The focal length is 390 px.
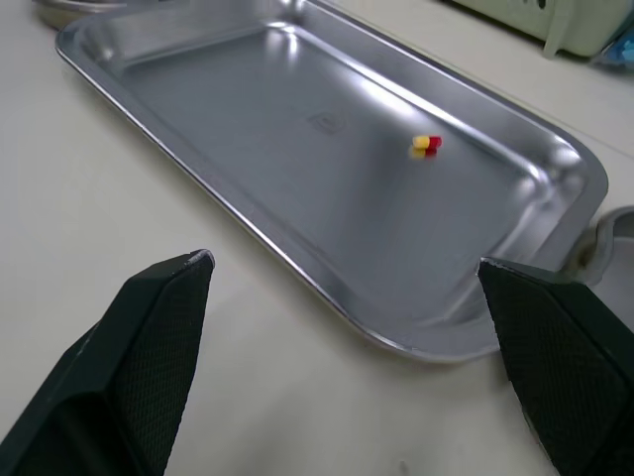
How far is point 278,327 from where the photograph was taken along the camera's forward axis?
0.152 m

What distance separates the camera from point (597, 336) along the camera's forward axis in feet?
0.203

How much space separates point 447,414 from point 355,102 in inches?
8.29

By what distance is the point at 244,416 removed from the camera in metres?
0.128

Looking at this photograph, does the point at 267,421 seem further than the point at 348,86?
No

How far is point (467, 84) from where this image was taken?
0.268 metres

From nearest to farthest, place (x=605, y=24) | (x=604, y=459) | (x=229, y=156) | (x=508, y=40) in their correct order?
(x=604, y=459), (x=229, y=156), (x=605, y=24), (x=508, y=40)

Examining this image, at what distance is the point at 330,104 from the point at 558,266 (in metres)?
0.174

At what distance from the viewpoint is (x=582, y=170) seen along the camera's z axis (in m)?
0.227

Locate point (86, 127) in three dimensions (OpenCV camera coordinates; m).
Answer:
(-0.128, -0.063, 0.213)

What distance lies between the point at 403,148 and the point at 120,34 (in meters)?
0.205

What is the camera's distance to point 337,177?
0.217m

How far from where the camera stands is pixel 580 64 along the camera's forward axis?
1.280ft

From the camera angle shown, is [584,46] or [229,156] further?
[584,46]

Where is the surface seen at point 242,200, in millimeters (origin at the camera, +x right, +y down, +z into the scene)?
(-32, -17, 169)

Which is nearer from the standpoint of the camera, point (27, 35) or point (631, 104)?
point (27, 35)

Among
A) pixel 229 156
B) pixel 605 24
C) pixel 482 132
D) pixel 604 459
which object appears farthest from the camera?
pixel 605 24

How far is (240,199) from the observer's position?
0.169 m

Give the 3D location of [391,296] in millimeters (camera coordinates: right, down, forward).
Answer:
(33, 24, 168)

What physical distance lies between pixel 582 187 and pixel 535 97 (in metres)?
0.147

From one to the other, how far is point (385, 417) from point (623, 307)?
13.3cm

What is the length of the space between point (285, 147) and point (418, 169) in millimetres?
81

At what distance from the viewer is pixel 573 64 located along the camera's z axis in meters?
0.388
